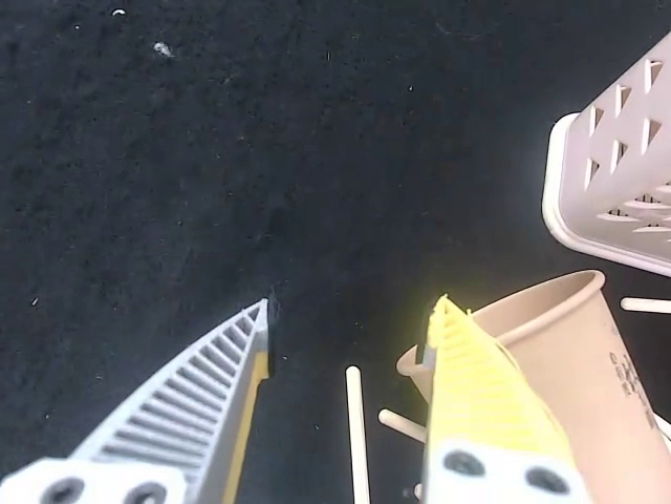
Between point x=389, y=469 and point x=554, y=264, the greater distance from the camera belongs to point x=554, y=264.
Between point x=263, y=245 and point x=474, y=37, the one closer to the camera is point x=263, y=245.
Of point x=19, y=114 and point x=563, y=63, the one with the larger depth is point x=563, y=63.
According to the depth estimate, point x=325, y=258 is 20.9 cm from the camera.
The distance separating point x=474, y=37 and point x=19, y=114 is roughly 22.7 cm.
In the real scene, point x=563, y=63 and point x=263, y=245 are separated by 19.0 cm, point to point.
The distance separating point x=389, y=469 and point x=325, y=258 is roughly 8.8 cm.
